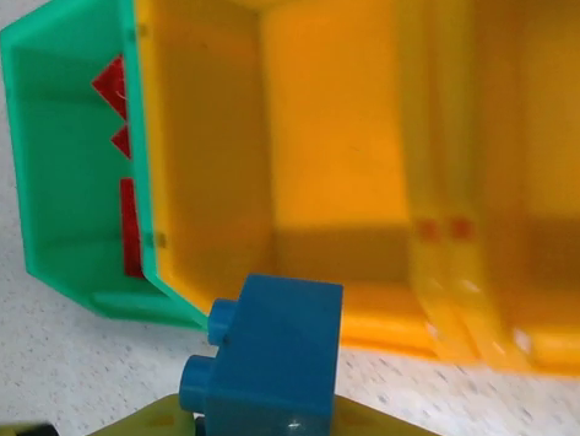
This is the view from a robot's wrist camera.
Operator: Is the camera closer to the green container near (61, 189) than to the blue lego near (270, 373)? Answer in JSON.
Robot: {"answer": false}
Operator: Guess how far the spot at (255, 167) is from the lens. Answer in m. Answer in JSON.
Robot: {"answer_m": 0.248}
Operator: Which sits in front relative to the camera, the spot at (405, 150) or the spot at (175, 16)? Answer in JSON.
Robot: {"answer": "spot at (405, 150)"}
